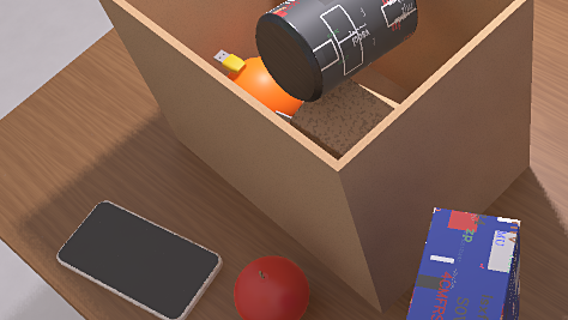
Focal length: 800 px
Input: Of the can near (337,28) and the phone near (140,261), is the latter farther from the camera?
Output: yes
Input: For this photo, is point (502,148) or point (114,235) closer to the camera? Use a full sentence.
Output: In this photo, of point (502,148) and point (114,235), the one closer to the camera is point (502,148).
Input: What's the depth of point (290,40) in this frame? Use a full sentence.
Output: Judging by eye, point (290,40) is 57.3 centimetres from the camera.
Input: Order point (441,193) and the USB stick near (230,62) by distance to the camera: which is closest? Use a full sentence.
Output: Between point (441,193) and the USB stick near (230,62), the one closer to the camera is point (441,193).
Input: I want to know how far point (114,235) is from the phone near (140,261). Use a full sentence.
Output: A string stretched from point (114,235) to the phone near (140,261) would measure 4.4 centimetres.
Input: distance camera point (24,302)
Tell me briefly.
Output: Point (24,302) is at a depth of 160.1 centimetres.
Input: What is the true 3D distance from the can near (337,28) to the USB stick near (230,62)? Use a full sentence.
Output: The can near (337,28) and the USB stick near (230,62) sit about 21.3 centimetres from each other.
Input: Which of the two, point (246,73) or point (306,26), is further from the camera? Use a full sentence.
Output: Between point (306,26) and point (246,73), the one that lies farther from the camera is point (246,73).
